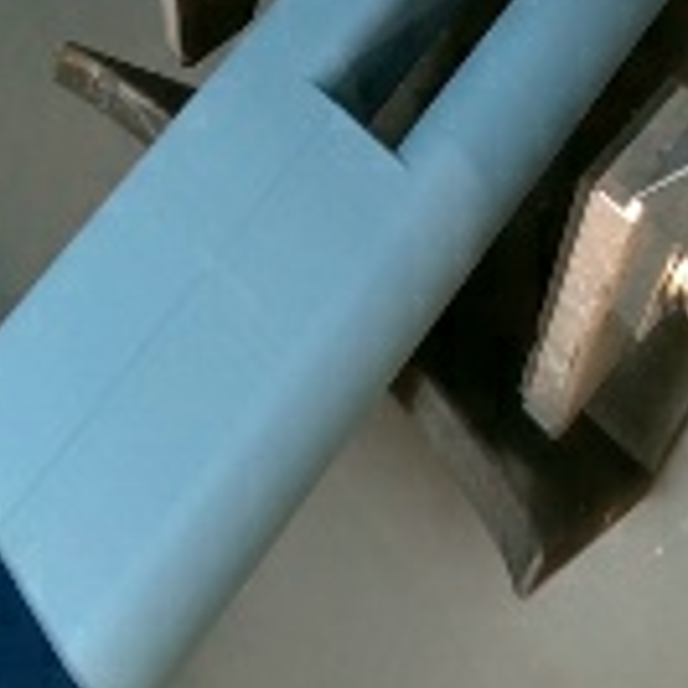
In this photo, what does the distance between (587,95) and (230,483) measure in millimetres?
77

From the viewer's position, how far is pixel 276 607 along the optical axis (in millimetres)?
227

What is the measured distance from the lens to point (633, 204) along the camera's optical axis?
0.106 metres

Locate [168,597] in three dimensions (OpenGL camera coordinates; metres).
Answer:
(-0.025, -0.027, -0.114)

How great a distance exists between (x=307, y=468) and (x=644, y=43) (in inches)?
4.01

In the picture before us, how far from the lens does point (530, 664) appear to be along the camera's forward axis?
7.45 inches

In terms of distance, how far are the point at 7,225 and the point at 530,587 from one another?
0.780 feet

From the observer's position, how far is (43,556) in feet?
0.380

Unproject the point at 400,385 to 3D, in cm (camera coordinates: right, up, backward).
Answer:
(1.0, -0.5, -14.1)

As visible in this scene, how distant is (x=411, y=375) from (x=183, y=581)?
0.047 meters

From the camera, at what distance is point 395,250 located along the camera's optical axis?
126 mm

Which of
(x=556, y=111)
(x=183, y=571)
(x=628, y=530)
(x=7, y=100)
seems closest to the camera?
(x=183, y=571)

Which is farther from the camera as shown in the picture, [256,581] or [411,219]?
[256,581]

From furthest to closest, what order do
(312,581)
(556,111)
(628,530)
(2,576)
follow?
1. (2,576)
2. (312,581)
3. (628,530)
4. (556,111)

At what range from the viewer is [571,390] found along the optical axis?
129 millimetres

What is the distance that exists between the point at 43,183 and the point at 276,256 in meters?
0.181

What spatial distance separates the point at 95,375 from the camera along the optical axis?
0.125 m

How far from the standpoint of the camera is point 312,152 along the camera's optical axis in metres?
0.134

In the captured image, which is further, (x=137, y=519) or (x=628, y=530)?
(x=628, y=530)

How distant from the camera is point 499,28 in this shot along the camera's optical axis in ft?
0.458

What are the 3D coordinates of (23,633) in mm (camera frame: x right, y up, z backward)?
(-97, -66, -242)

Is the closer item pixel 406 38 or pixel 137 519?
pixel 137 519

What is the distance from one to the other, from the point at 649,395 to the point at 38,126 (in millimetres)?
213
